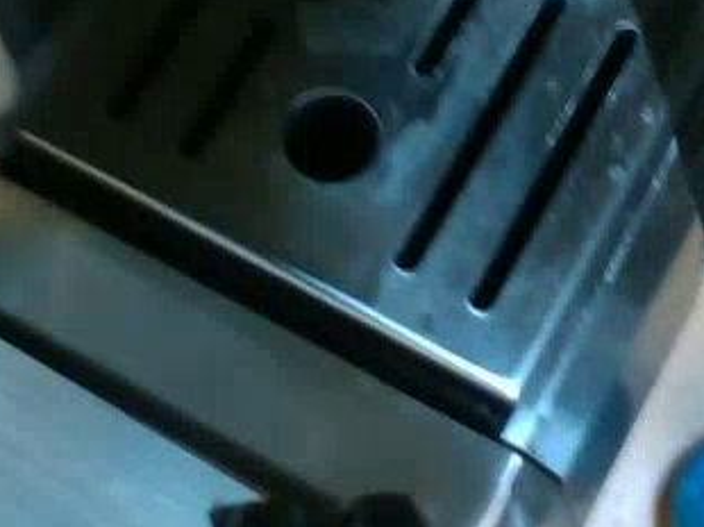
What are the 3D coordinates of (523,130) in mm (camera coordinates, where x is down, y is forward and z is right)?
(-25, 264, 33)

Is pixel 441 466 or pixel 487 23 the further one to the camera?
pixel 487 23

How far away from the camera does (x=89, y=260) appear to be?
0.848 ft

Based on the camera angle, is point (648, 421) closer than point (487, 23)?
No

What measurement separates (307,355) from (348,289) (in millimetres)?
14

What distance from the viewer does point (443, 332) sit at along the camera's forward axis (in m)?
0.251

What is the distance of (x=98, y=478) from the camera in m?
0.249

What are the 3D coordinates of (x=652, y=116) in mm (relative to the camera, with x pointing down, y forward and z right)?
(-28, 266, 58)

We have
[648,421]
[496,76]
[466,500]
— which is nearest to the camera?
[466,500]

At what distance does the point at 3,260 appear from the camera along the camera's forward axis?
0.260 metres

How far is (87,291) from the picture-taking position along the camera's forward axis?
10.14 inches

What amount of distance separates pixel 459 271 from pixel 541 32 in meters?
0.052

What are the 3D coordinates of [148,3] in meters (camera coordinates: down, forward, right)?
(-0.051, 0.270, -0.040)

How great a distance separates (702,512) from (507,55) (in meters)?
0.102

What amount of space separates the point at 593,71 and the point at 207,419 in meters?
0.100

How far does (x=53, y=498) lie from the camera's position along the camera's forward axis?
0.248 m

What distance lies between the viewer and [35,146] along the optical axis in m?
0.260

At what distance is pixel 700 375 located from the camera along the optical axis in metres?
0.307

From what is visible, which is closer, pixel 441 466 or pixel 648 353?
pixel 441 466

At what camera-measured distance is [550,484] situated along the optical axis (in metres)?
0.248

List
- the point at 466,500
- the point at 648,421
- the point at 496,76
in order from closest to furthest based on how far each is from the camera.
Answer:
the point at 466,500, the point at 496,76, the point at 648,421

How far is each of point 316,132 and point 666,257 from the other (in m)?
0.070

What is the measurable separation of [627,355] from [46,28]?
0.126m
